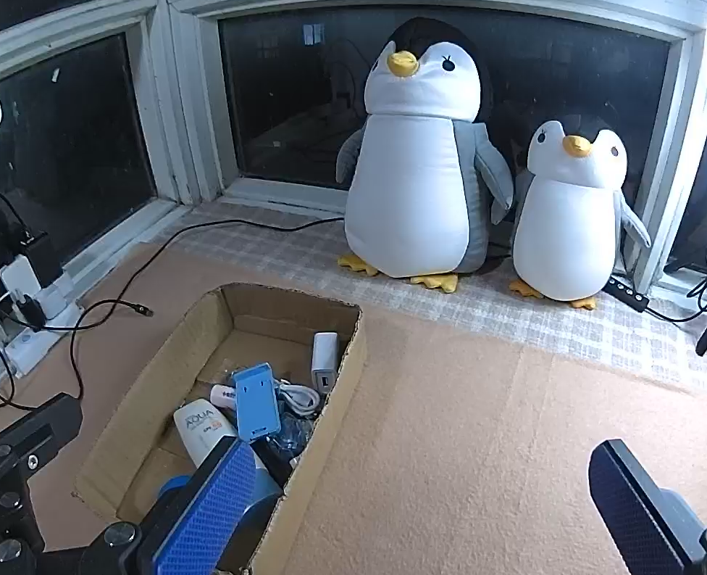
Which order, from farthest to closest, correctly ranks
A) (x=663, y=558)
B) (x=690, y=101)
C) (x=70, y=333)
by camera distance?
(x=70, y=333)
(x=690, y=101)
(x=663, y=558)

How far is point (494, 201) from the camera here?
49.4 cm

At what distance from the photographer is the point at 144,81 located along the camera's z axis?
0.614 meters

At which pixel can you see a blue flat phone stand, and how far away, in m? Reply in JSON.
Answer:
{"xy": [256, 400], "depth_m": 0.369}

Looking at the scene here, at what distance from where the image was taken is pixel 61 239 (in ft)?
1.934

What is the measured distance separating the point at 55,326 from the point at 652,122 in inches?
30.77

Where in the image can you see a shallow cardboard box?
[339, 417]

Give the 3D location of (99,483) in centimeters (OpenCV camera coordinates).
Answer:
(-21.5, 15.2, 29.9)

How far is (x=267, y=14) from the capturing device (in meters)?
0.569

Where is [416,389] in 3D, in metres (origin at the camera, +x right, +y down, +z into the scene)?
(0.058, 0.094, 0.405)

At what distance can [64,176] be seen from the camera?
0.564 metres

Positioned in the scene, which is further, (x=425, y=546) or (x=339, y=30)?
(x=339, y=30)

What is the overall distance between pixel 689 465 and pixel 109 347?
635 mm

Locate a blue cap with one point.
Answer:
[261,506]

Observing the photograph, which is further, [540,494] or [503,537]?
[540,494]

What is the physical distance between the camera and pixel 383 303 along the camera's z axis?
509 mm

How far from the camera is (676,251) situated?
0.465 m

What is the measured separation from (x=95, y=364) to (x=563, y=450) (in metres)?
0.507

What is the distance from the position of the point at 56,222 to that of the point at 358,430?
55.4 cm

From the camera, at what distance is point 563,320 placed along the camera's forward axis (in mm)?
461

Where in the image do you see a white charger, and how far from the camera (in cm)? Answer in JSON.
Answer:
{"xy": [324, 355], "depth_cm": 38.9}
